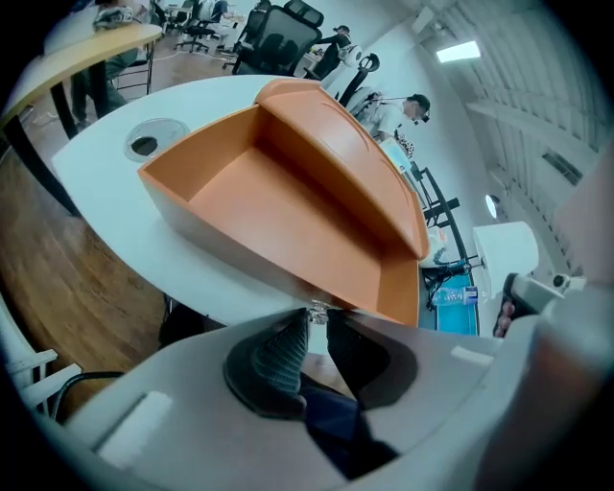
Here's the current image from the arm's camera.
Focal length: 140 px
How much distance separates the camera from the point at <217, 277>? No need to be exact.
9 cm
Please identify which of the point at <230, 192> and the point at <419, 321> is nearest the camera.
the point at <230, 192>
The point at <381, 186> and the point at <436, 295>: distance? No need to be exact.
51 cm
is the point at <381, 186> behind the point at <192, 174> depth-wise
yes
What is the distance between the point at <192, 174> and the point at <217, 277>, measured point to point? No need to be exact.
7 cm
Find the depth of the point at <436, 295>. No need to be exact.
40 cm
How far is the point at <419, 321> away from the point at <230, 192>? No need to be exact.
48 cm
